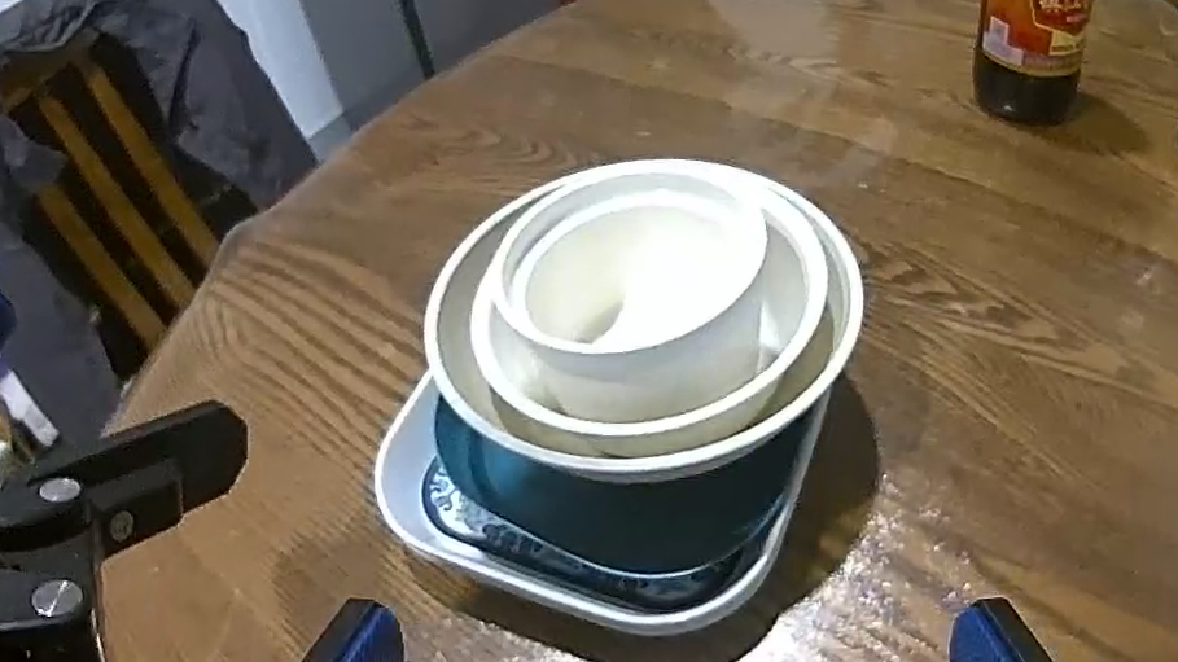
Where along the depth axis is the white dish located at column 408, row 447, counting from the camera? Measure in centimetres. 28.7 centimetres
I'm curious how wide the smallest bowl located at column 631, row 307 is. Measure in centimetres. 8.0 centimetres
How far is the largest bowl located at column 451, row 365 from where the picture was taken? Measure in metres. 0.242 metres
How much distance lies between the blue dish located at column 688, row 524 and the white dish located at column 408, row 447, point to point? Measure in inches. 4.6 inches
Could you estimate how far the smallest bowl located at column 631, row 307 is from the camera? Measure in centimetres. 26.6 centimetres
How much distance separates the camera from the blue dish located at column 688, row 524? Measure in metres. 0.239 metres
